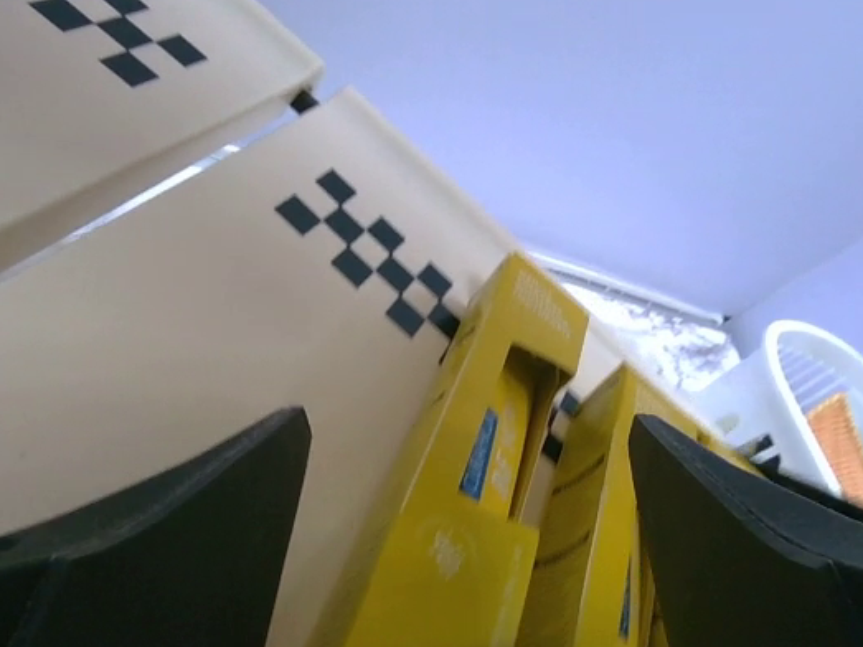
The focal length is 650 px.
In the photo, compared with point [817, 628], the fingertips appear higher.
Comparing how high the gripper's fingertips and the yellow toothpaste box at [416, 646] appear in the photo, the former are higher.
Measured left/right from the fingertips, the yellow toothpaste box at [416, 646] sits 8 millimetres left.
